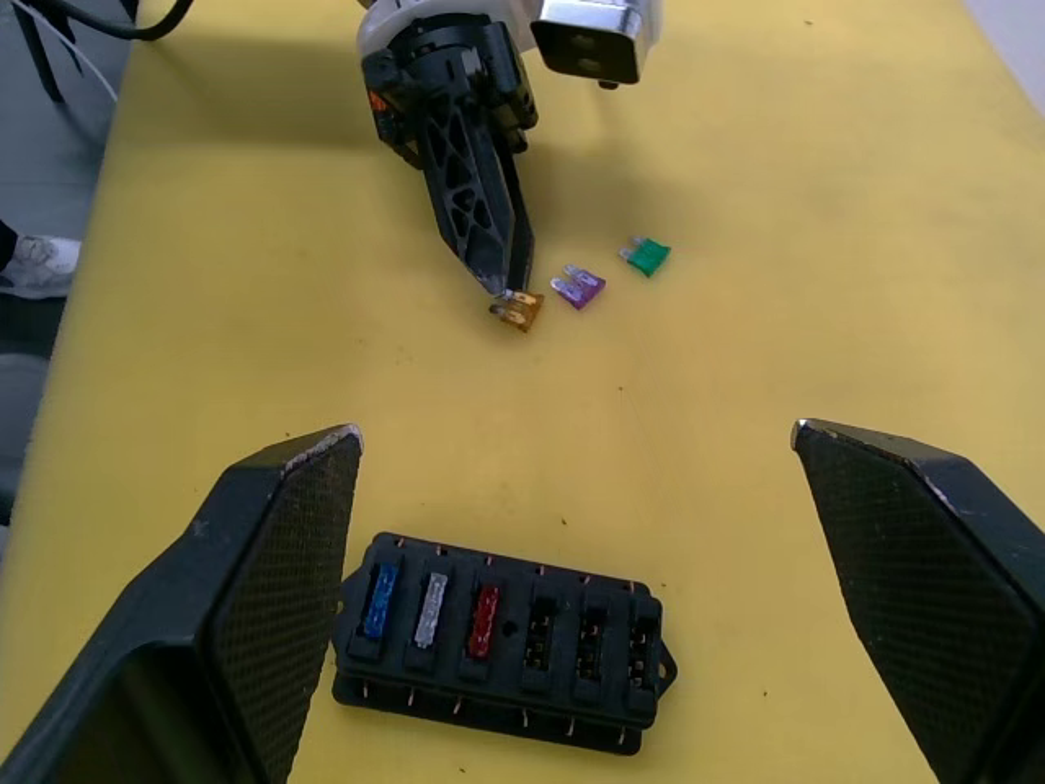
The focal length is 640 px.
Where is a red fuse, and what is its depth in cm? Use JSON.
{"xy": [487, 595], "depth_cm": 18.8}
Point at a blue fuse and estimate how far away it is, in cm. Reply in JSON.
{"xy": [386, 579], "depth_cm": 18.5}
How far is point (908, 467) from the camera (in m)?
0.074
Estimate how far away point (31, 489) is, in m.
0.205
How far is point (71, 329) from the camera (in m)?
0.231
